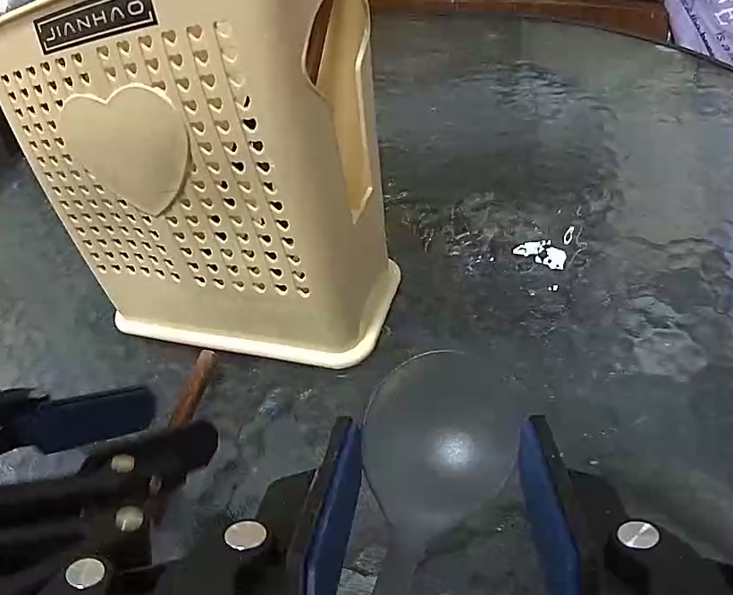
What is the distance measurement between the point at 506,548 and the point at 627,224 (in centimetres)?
17.6

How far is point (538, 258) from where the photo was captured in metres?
0.25

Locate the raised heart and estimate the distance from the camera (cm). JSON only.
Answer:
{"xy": [129, 143], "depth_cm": 16.2}

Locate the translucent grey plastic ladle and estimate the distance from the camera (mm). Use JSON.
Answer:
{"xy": [443, 455], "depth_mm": 123}

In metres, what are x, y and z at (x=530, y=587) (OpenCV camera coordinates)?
(0.046, 0.086, 0.141)

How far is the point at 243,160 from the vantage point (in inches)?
6.11

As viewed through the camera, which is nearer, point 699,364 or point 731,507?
point 731,507

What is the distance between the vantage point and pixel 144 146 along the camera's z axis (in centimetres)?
16.1

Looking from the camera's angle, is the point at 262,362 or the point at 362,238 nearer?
the point at 362,238

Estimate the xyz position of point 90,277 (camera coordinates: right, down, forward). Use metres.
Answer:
(-0.163, -0.011, 0.295)

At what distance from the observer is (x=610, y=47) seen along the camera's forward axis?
446mm

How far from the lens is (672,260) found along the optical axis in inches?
9.00

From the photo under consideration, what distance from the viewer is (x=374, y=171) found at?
0.20 meters

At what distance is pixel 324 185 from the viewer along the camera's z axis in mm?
163

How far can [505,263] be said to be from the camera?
246 mm

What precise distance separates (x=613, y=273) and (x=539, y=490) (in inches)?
6.39

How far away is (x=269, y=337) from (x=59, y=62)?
131 mm

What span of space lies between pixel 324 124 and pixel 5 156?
2.945ft

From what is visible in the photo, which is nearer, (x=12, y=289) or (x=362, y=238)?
(x=362, y=238)
